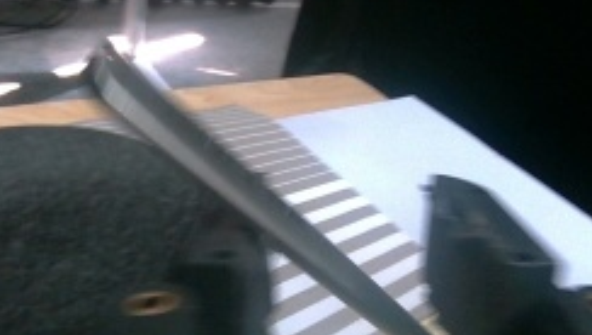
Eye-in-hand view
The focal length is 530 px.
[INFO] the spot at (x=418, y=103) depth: 61.4 centimetres
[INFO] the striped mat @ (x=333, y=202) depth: 40.3 centimetres
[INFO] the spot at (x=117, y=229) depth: 30.4 centimetres
